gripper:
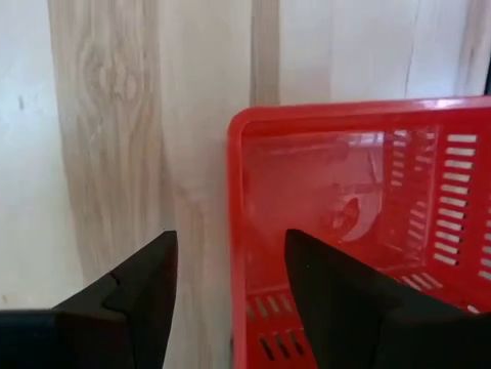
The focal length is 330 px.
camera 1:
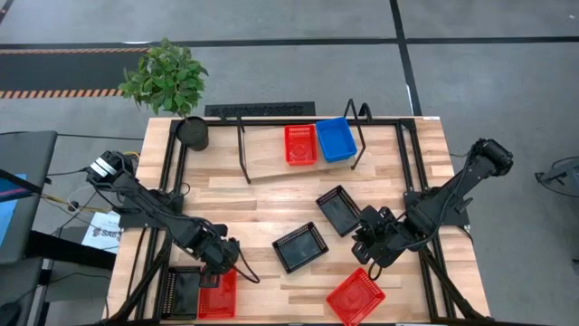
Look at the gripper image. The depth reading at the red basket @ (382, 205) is 194 millimeters.
